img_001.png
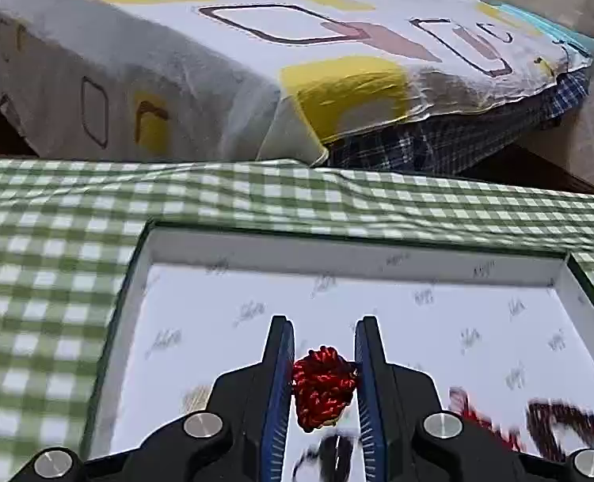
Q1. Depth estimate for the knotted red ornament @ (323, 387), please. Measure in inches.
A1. around 4.7 inches

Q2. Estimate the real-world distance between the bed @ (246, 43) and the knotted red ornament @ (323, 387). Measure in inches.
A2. around 21.0 inches

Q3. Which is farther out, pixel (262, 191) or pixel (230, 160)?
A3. pixel (230, 160)

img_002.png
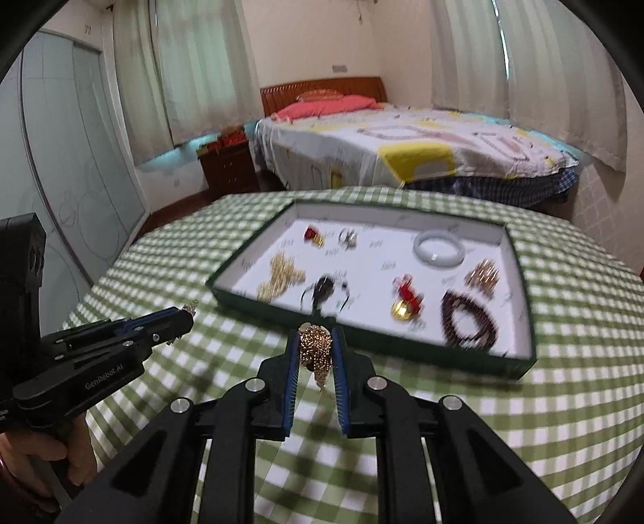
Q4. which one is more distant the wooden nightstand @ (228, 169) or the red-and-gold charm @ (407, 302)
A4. the wooden nightstand

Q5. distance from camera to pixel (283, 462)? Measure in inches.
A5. around 5.5 inches

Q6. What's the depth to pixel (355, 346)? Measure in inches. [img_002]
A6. around 8.1 inches

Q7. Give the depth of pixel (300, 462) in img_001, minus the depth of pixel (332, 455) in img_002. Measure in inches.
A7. 3.6 inches

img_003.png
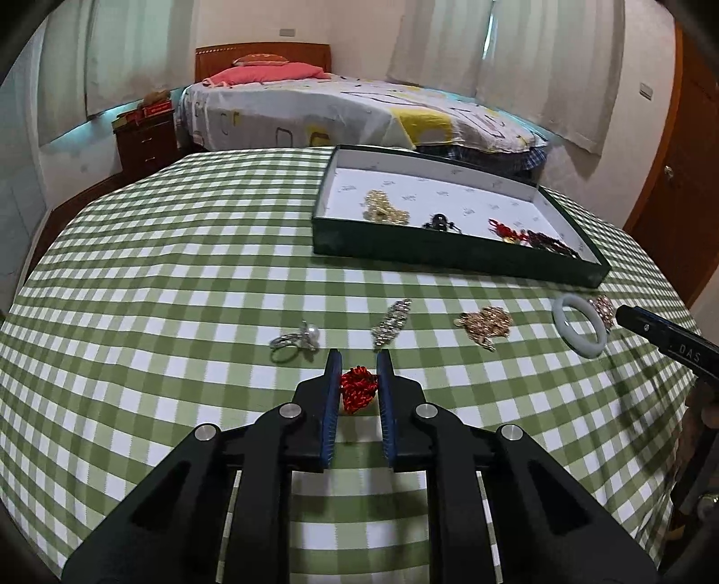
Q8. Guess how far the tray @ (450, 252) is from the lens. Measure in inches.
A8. around 8.5 inches

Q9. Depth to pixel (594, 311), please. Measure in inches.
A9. around 7.9 inches

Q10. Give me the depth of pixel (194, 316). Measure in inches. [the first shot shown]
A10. around 11.8 inches

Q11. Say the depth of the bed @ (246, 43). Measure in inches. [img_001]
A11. around 22.3 inches

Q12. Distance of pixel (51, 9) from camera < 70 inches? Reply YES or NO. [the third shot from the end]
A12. YES

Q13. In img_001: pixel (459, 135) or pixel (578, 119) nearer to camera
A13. pixel (459, 135)

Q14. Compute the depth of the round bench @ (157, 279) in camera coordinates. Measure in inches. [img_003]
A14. around 7.2 inches

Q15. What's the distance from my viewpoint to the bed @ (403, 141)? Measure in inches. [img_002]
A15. around 20.7 inches

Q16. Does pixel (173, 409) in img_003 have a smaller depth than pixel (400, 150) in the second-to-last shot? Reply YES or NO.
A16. YES

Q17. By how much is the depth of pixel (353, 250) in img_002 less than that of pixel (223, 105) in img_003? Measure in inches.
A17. 25.8 inches

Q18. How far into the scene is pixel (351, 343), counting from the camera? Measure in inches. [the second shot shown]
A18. around 8.0 inches

